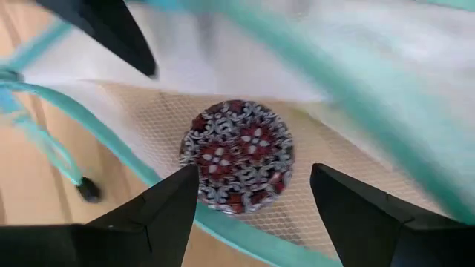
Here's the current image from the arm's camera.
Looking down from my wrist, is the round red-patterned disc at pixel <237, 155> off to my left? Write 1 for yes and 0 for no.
1
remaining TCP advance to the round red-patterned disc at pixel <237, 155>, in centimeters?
Still 1.7 centimeters.
